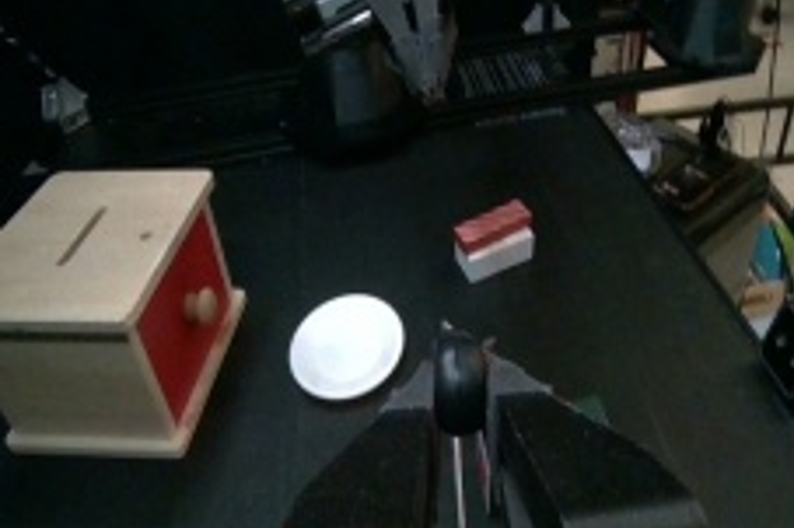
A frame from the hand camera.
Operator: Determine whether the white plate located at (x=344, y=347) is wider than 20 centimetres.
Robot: no
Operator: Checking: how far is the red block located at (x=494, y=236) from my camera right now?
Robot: It's 52.5 centimetres away.
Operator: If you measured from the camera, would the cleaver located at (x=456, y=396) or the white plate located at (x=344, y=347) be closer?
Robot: Should be the cleaver.
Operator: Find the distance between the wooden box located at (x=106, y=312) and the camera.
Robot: 35.3 centimetres.
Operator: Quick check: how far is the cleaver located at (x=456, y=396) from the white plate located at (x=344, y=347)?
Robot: Roughly 36.2 centimetres in a straight line.
